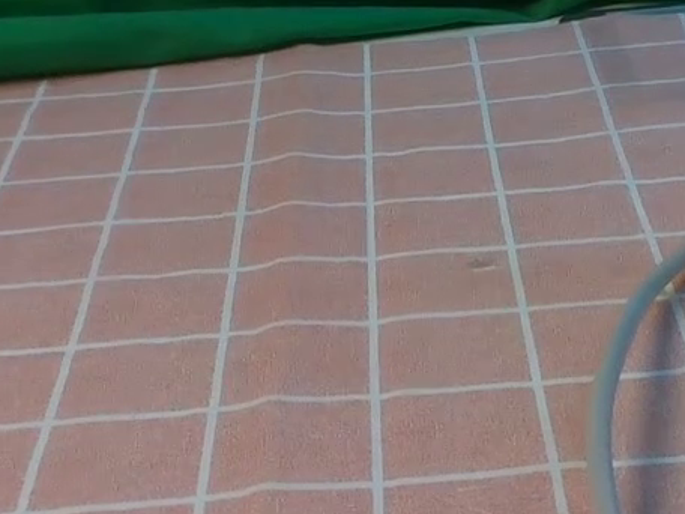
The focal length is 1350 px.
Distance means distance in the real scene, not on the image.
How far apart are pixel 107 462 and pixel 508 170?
19.8 centimetres

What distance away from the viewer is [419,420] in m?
0.381

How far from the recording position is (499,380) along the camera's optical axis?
39.2cm

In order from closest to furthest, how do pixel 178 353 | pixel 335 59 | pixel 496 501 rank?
pixel 496 501 → pixel 178 353 → pixel 335 59

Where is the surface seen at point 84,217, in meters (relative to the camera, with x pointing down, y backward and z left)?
(-0.014, -0.511, 0.094)

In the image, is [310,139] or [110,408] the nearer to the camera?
[110,408]

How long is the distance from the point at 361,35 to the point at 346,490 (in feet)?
1.044

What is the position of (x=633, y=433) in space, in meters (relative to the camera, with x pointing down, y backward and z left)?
(0.048, -0.363, -0.079)

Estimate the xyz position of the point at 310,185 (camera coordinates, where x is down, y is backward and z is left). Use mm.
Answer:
(-27, -511, 12)

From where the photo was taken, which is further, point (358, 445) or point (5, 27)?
point (5, 27)

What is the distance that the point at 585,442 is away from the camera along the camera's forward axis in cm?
36.3

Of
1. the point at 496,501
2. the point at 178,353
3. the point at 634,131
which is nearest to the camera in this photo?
the point at 496,501

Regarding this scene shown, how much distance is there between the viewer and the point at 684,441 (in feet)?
1.172

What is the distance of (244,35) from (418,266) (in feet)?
0.706

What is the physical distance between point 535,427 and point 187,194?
0.649 ft

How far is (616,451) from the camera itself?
1.174 ft

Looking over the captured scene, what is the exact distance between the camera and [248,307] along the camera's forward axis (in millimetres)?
444

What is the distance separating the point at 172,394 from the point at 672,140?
8.65 inches

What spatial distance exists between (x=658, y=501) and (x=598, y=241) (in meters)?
0.133

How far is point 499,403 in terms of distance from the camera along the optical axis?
0.383m

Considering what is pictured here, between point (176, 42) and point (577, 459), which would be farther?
point (176, 42)

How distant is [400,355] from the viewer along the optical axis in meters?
0.410

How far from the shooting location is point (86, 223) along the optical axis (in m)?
0.507
